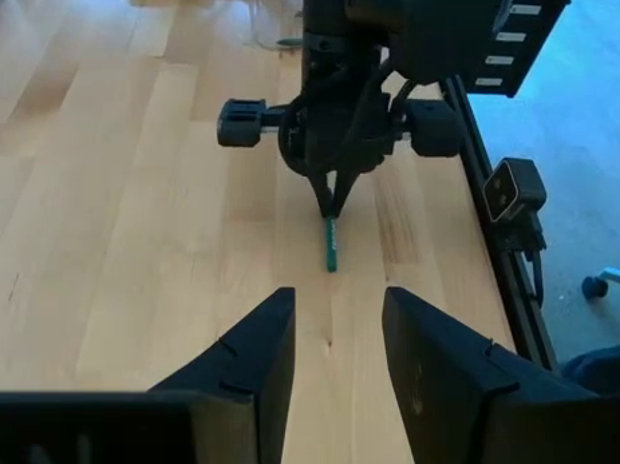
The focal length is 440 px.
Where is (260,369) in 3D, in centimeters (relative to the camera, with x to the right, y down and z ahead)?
(-0.8, 2.1, 6.5)

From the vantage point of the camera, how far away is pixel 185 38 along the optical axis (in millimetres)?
549

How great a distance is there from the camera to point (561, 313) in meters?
1.201

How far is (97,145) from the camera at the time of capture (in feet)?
1.424

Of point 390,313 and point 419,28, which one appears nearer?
point 390,313

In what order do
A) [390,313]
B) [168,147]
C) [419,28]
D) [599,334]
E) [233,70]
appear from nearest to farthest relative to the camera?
[390,313], [419,28], [168,147], [233,70], [599,334]

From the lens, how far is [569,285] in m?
1.256

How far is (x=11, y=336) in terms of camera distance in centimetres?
31.7

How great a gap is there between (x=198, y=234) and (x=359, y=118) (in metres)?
0.176

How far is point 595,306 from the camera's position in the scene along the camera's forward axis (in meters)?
1.219

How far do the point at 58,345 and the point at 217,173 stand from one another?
203 mm

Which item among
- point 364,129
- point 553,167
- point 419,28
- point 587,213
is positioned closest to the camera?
point 419,28

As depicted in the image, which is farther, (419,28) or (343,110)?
(343,110)

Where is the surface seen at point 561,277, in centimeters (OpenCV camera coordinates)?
(73.1, 13.3, 126.9)

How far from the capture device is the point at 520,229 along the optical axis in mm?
367

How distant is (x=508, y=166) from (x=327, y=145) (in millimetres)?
176

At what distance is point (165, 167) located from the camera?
42.2 centimetres

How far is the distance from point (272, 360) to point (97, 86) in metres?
0.513

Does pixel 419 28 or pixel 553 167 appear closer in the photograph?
pixel 419 28

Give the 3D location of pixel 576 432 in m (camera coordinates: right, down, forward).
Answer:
(0.025, 0.019, 0.041)

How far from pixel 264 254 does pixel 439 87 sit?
12.56 inches

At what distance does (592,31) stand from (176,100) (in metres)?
2.319

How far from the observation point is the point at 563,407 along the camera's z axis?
4.3 cm
